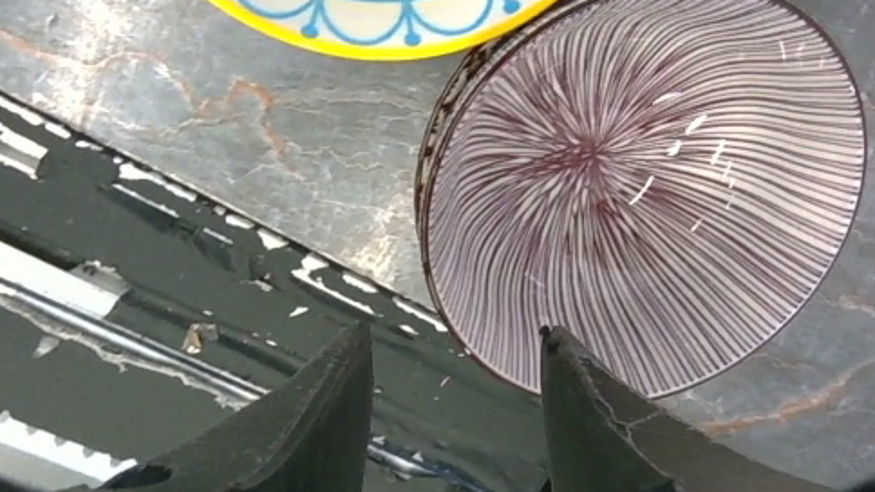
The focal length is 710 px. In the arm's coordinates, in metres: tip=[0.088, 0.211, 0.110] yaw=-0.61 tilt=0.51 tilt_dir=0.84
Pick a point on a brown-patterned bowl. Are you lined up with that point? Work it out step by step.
Brown-patterned bowl: pixel (642, 179)
Going straight down, the gripper lands at: (445, 268)
Offset right in the picture ≈ 0.058 m
Offset up in the picture ≈ 0.020 m
Picture right, in the arm's axes = (cos(yaw), sin(yaw)) = (cos(-0.61), sin(-0.61)) = (0.820, -0.573)
Picture up, in the arm's axes = (-sin(yaw), cos(yaw)) = (0.573, 0.820)
Move = offset right * picture right + offset up * picture up = 0.058 * (0.820, -0.573) + 0.020 * (0.573, 0.820) = (0.059, -0.017) m
New position = tip + move = (0.088, 0.211) + (0.059, -0.017) = (0.147, 0.194) m
Length of the move = sqrt(0.059^2 + (-0.017)^2) = 0.061 m
Lined up (within 0.02 m)? 0.061 >= 0.02, so no
